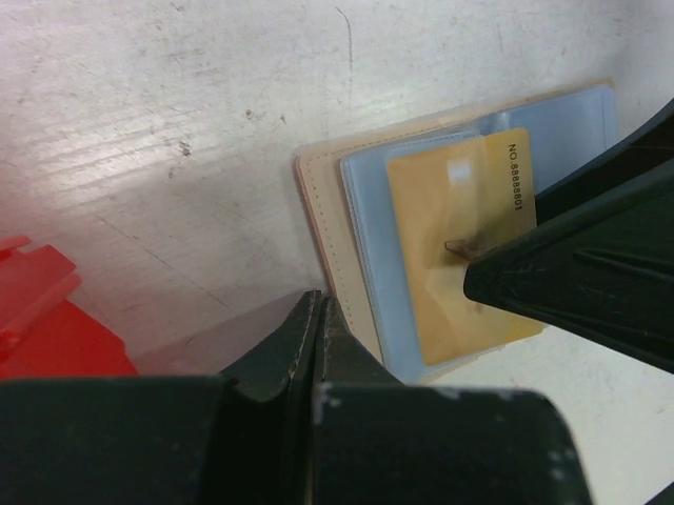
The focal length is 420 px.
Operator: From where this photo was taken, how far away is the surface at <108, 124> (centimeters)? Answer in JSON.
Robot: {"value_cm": 12.1}
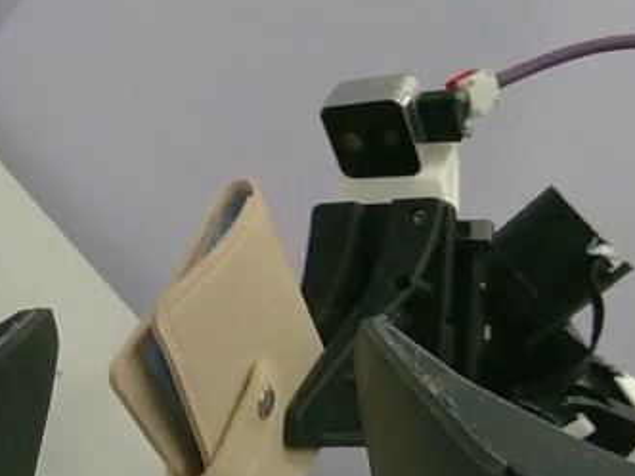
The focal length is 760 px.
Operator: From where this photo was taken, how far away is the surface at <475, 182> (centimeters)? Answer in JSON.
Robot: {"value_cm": 81.9}
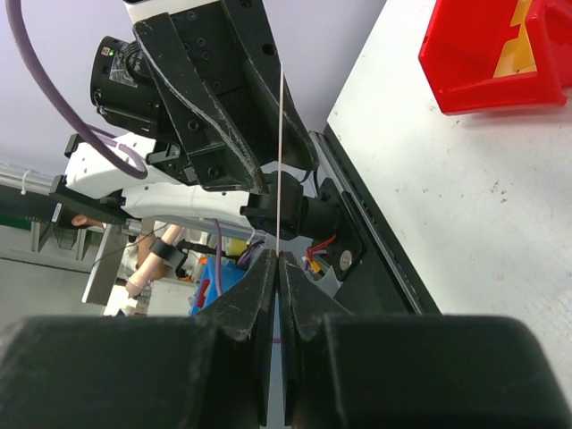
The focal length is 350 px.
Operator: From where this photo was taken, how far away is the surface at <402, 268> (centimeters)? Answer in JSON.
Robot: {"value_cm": 40.2}
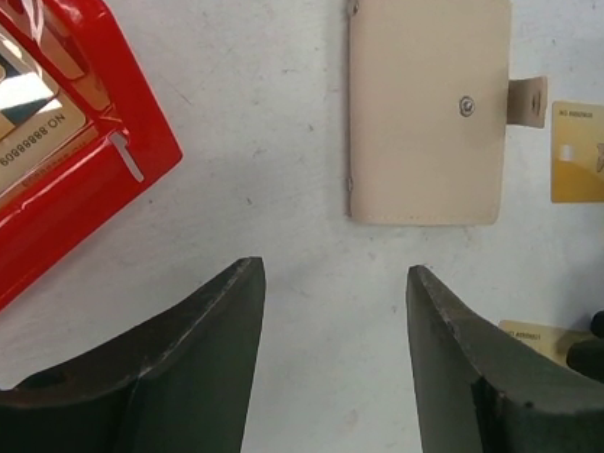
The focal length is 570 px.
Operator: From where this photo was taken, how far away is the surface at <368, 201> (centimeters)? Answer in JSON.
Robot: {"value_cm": 23.0}
